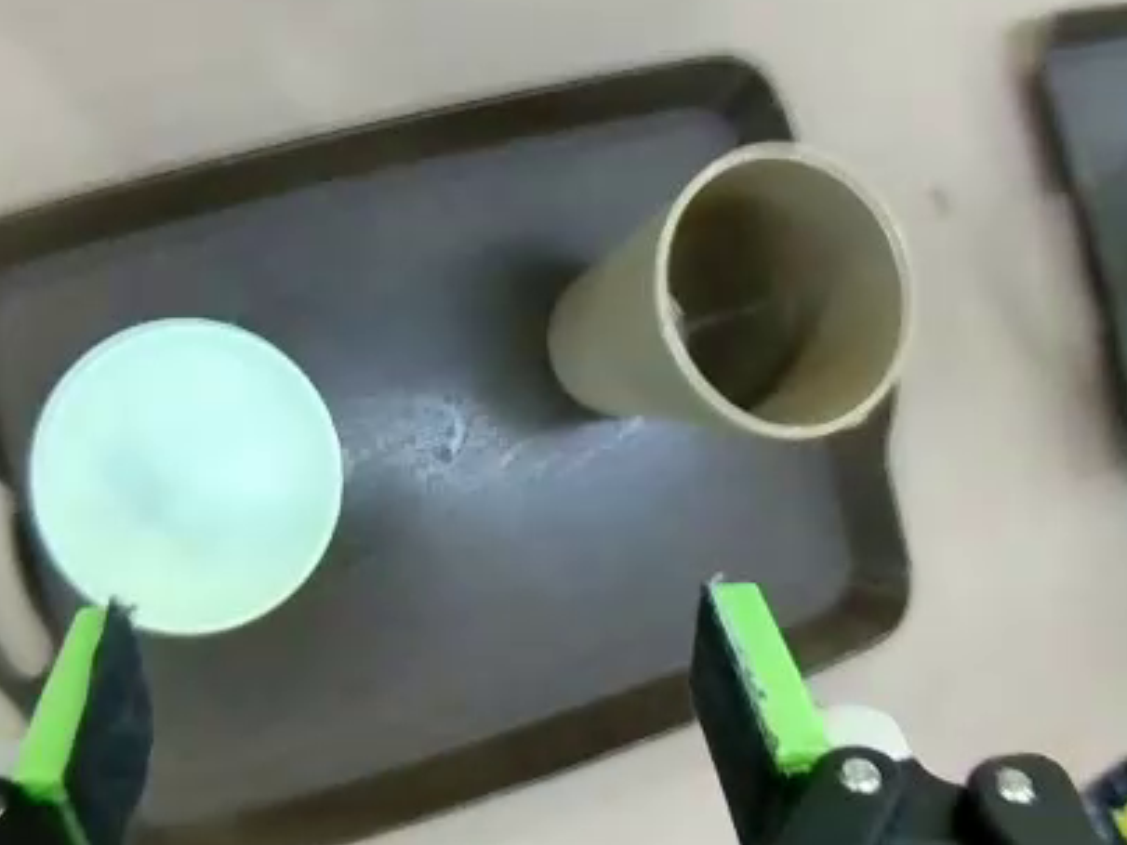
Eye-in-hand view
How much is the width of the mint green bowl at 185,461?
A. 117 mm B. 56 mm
A.
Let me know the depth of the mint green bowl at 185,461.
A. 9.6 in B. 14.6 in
B.
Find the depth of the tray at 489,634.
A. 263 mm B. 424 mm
B.
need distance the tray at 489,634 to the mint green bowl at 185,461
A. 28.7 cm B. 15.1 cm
B.
